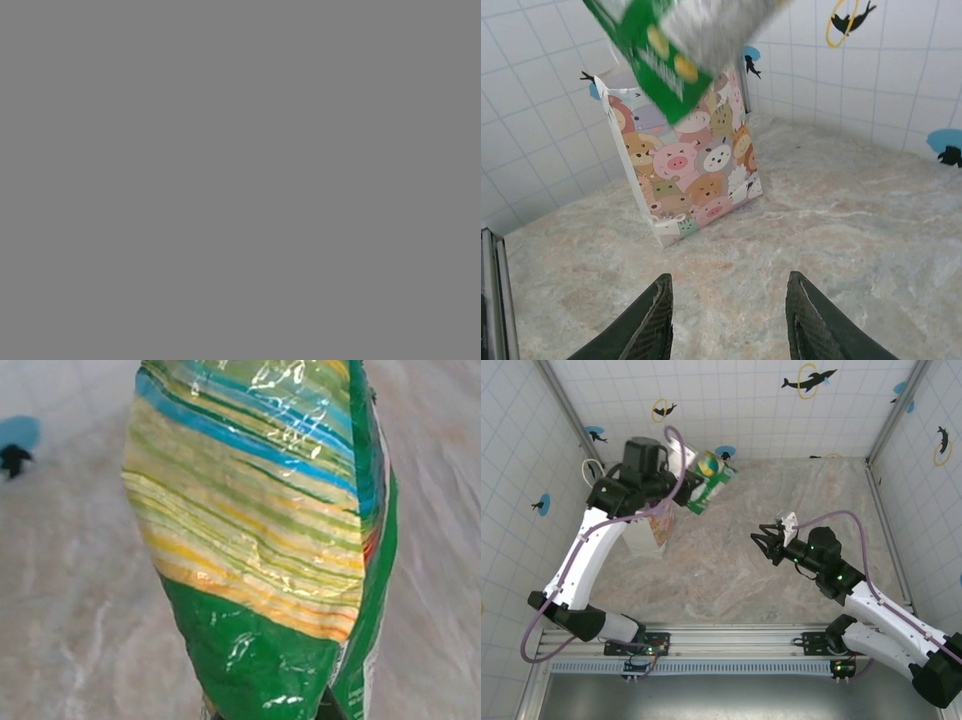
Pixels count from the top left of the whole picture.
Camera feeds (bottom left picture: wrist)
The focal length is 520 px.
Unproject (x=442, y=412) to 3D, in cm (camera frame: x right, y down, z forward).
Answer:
(25.5, -16.1, 63.7)

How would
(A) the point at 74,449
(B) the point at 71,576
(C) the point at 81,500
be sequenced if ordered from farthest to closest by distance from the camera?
(A) the point at 74,449
(C) the point at 81,500
(B) the point at 71,576

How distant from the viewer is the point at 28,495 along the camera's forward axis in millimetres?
589

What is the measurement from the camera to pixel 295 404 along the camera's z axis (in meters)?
0.072

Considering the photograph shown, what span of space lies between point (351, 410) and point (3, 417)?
572 millimetres

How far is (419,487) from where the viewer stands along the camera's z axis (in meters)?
0.578

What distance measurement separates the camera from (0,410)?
56.3cm

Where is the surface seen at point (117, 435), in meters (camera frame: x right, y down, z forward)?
(-0.147, -0.125, 0.631)

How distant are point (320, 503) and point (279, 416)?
14mm

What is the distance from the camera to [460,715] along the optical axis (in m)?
0.451

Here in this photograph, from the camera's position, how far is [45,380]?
57.6 centimetres

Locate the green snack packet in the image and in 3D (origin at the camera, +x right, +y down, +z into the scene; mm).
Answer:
[261, 511], at (3, -4, 73)

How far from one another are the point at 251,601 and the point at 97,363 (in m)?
0.602

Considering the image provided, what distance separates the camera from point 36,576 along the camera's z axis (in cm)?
53.6

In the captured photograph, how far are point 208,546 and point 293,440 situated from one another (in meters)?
0.019

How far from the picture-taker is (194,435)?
2.87 inches

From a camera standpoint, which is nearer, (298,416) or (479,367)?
(298,416)

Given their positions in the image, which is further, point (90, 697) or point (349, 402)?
point (90, 697)
